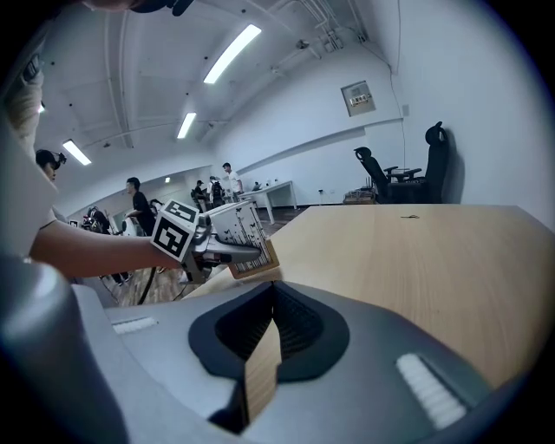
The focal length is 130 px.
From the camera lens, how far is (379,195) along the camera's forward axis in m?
1.42

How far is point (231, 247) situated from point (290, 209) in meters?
3.24

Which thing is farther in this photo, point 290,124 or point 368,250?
point 290,124

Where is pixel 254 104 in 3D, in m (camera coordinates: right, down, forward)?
(-0.460, -2.810, 2.658)

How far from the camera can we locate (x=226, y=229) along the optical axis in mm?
239

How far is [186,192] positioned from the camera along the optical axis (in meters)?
4.83

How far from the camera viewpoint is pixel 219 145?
4.17 m

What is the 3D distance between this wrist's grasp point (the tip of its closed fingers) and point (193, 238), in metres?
0.16

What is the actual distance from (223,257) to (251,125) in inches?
148.96

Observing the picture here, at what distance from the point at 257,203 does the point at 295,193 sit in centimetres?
131.5

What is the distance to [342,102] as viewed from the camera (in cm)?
164.8

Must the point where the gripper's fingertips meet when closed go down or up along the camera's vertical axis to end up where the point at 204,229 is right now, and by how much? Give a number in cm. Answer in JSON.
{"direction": "up", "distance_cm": 3.2}

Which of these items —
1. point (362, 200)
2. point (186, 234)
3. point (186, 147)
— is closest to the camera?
point (186, 234)

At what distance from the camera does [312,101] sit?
6.329 feet

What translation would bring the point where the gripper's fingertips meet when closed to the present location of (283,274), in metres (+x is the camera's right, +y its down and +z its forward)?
(0.029, 0.071, 0.167)

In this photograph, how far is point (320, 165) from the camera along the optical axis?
8.240 feet

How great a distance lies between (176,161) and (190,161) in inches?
19.82

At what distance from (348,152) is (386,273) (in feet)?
8.37

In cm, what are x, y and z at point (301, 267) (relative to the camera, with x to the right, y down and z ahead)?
(6.2, 11.0, 27.8)

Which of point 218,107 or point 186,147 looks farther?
point 186,147

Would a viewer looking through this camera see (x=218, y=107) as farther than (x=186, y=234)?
Yes

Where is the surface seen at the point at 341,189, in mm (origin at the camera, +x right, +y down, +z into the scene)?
(1366, -569, 2443)

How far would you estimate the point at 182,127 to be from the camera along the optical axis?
247.2 centimetres

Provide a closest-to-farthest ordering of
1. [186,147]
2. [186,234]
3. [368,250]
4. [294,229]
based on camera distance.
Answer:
[186,234] → [368,250] → [294,229] → [186,147]

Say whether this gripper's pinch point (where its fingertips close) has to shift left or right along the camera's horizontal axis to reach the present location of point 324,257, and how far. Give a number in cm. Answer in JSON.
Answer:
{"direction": "right", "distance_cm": 12.6}

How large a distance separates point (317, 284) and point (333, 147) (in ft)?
8.73

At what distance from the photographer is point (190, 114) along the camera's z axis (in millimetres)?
2121
